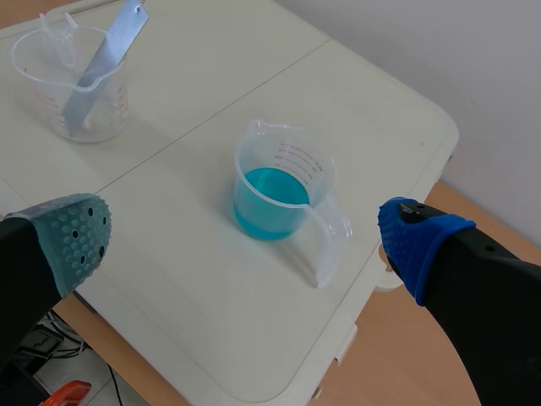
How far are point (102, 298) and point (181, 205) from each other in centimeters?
roughly 11.4 centimetres
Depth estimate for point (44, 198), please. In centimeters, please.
It's roughly 31.3 centimetres from the lens.
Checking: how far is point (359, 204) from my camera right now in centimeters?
I'd estimate 40.8 centimetres.
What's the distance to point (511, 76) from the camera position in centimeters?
The camera is 58.3 centimetres from point (511, 76).
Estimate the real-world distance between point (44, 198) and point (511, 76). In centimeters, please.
Approximately 73.2 centimetres.
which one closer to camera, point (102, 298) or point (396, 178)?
Point (102, 298) is closest.
